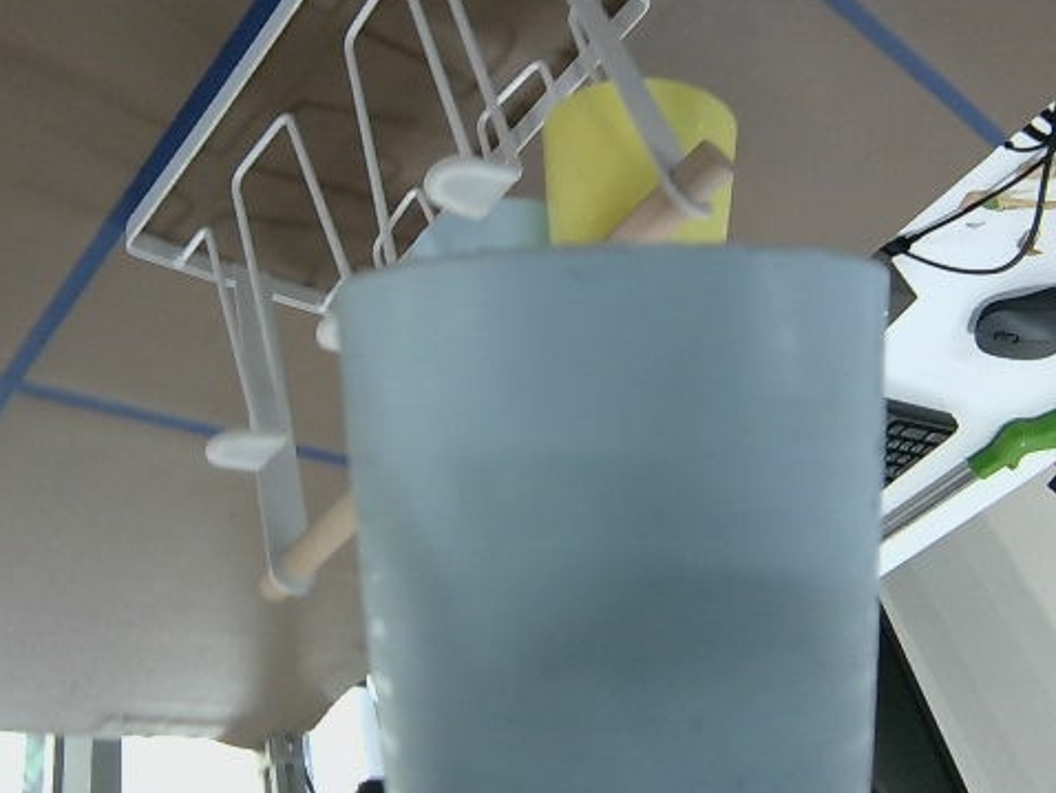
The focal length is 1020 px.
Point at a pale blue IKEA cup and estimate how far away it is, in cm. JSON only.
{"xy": [617, 451], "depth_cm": 10.0}
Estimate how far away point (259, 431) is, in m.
0.351
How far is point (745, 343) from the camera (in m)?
0.102
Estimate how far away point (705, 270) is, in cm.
10.0
